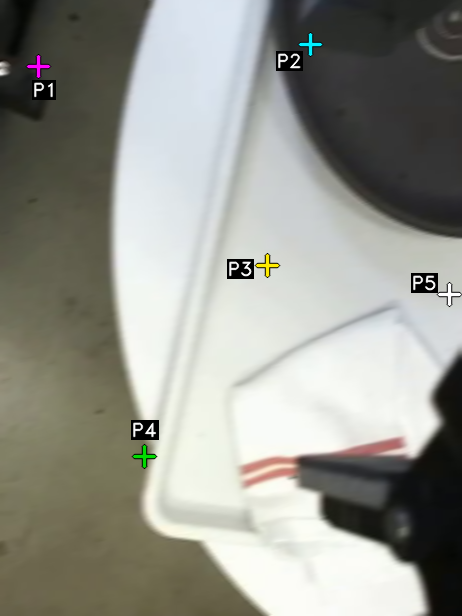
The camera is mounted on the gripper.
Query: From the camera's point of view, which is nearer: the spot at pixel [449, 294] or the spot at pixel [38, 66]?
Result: the spot at pixel [449, 294]
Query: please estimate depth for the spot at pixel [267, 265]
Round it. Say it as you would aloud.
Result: fifty-nine centimetres
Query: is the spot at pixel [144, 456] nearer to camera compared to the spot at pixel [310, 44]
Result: no
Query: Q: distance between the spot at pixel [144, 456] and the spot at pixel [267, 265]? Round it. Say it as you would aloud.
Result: ninety-two centimetres
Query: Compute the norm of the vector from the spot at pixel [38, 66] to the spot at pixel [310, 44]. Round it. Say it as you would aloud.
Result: eighty-one centimetres
